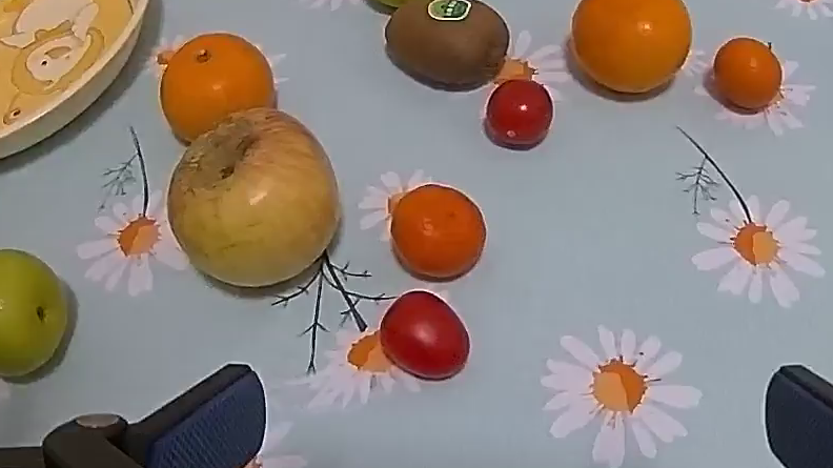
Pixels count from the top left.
Tell me if the red cherry tomato would slide into a 0.05 m opening without touching the sides. Write 1 for yes and 0 for no. Answer: 1
